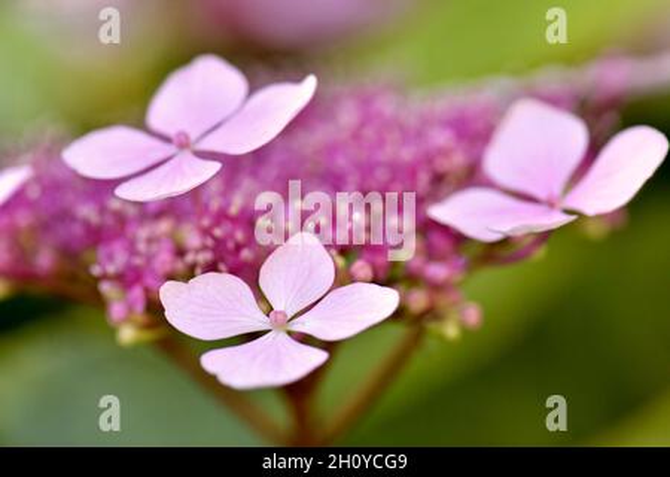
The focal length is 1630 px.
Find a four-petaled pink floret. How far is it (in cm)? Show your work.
Location: (188, 130)
Endpoints: (78, 172), (313, 79)
Span in the image = √((313 - 78)² + (172 - 79)²) = 253 px
Actual span ≈ 2.8 cm
Depth = focal length × actual span / span in the image = 1630 × 2.8 / 253 = 18.0 cm
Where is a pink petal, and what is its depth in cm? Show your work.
Location: (495, 215)
Endpoints: (428, 210), (572, 219)
Span in the image = √((572 - 428)² + (219 - 210)²) = 144 px
Actual span ≈ 1.6 cm
Depth = focal length × actual span / span in the image = 1630 × 1.6 / 144 = 18.1 cm
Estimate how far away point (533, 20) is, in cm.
25.2
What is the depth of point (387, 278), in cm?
17.6
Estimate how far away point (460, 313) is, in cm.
17.9
